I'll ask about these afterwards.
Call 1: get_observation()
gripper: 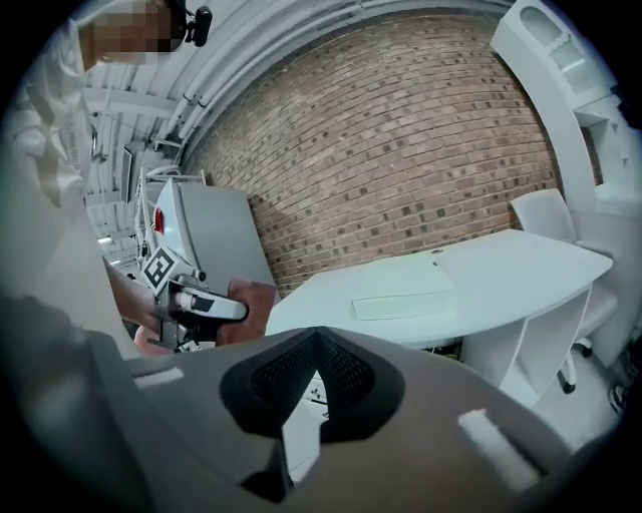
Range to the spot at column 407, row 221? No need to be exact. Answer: 738 mm
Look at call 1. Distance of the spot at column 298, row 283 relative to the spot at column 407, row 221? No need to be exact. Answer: 838 mm
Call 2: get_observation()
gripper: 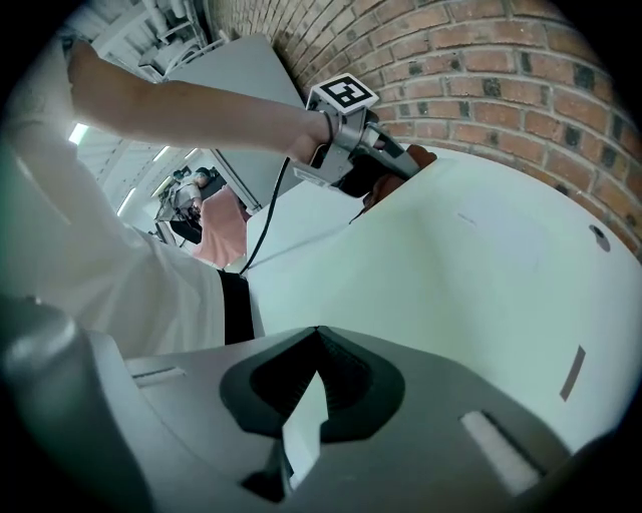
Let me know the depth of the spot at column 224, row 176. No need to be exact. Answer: 639 mm
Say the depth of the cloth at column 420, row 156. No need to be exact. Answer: 181 mm
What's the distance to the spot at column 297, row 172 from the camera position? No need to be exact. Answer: 188 mm
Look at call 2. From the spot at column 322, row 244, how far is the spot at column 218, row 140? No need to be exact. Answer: 219 mm
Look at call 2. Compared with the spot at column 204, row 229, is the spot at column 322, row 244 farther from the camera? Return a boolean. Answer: false
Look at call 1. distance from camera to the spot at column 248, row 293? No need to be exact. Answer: 211 mm
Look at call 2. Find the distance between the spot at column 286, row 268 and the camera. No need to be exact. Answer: 268 mm
